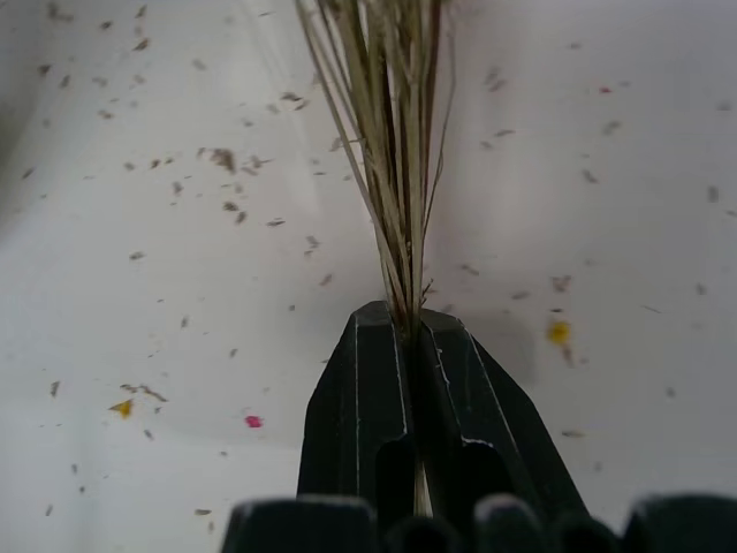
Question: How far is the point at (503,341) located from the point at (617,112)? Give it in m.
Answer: about 0.056 m

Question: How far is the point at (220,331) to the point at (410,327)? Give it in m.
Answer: about 0.054 m

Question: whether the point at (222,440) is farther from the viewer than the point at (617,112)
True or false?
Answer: true

